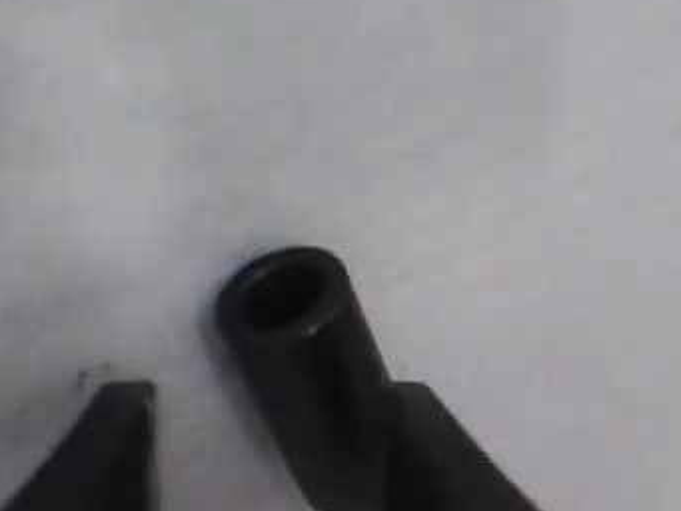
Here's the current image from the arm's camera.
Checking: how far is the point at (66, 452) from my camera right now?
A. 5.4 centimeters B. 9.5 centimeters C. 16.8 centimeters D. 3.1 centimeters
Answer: B
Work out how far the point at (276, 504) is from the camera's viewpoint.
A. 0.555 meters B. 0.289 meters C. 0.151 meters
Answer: C
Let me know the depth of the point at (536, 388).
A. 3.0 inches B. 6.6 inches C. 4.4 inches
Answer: B
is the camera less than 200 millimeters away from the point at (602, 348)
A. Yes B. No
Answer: A
